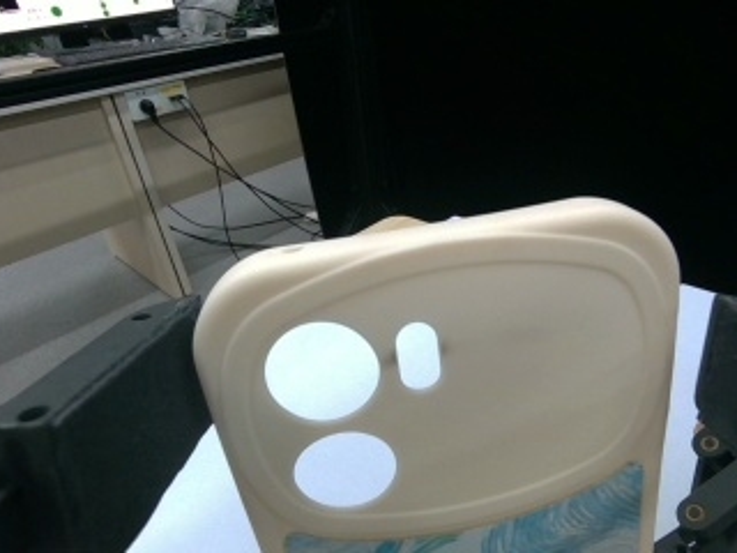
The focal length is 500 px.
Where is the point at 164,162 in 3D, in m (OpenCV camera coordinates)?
(-0.613, -0.346, 1.573)

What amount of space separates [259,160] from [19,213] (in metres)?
0.70

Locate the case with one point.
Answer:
[445, 381]

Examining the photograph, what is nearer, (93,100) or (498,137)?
(498,137)

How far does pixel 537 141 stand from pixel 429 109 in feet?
1.02

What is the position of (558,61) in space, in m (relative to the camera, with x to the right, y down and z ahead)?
(0.371, -0.421, 0.942)

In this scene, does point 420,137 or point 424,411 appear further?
point 420,137

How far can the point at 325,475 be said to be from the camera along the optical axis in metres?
0.31

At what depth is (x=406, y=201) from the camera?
1471 mm

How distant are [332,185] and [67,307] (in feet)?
3.61

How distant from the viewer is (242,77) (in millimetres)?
1635

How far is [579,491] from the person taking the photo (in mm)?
88

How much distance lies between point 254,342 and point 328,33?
131.6 cm

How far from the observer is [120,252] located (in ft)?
6.68

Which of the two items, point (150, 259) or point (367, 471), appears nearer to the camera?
point (367, 471)

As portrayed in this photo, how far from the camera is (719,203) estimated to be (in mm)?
840

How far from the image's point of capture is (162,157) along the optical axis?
1560 millimetres

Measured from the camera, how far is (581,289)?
3.02 inches
